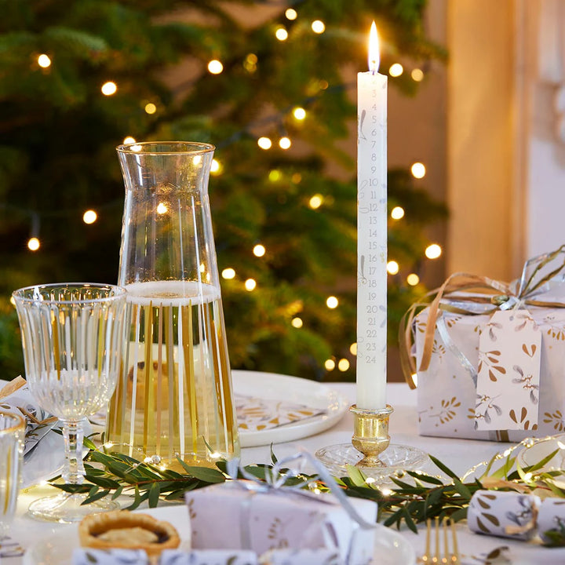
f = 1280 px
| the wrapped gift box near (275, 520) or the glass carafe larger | the glass carafe |
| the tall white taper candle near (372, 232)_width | 0.018 m |
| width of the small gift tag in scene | 0.050 m |
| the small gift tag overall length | 0.098 m |
